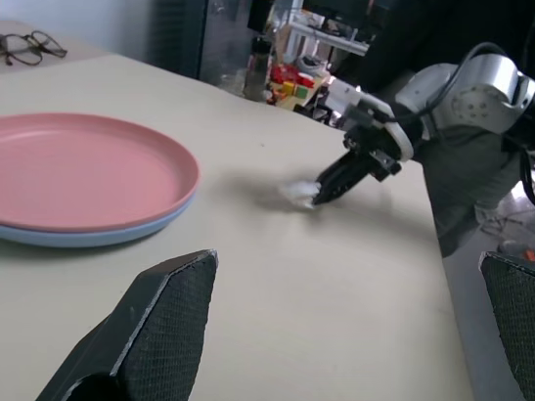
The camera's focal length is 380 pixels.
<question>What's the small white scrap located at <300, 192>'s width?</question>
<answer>~0.037 metres</answer>
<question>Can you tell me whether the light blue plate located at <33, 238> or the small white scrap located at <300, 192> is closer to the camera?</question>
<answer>The light blue plate</answer>
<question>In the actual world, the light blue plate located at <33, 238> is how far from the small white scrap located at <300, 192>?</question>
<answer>~0.242 metres</answer>
